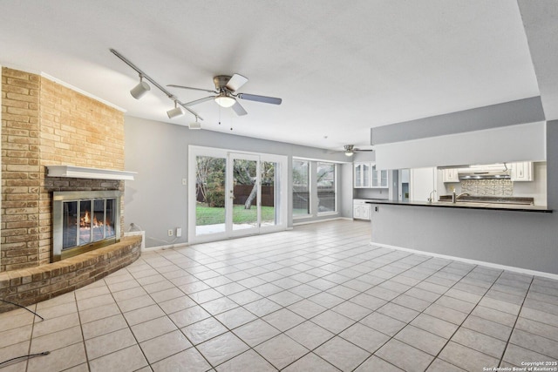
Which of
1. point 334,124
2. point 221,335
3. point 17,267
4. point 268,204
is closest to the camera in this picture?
point 221,335

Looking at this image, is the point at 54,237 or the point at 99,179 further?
the point at 99,179

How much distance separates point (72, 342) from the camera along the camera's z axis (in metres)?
2.10

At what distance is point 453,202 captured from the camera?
4.92 metres

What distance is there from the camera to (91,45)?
2.38m

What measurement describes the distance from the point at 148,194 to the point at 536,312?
565 cm

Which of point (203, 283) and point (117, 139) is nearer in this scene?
point (203, 283)

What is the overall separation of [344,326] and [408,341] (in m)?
0.51

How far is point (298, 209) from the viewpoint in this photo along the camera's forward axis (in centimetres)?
838

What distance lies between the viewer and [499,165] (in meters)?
5.45

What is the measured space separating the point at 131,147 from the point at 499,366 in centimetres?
551

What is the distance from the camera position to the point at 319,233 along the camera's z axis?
6.90 metres

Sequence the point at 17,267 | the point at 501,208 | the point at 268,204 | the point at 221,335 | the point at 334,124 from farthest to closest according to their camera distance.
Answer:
1. the point at 268,204
2. the point at 334,124
3. the point at 501,208
4. the point at 17,267
5. the point at 221,335

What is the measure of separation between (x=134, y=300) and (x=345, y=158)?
7.88m

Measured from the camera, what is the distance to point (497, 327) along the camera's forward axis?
2312mm

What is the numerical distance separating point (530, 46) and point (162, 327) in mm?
3551

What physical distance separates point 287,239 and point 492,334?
167 inches

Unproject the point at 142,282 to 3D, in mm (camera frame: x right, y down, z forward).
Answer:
(-1760, 1248, 3375)

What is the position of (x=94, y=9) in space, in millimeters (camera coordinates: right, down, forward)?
(-1324, -1271, 1879)

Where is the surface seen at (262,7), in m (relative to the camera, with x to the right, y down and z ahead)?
(-0.11, -1.27, 1.86)

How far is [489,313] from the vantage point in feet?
8.43

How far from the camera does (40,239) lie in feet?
9.98

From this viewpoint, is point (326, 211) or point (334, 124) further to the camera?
point (326, 211)
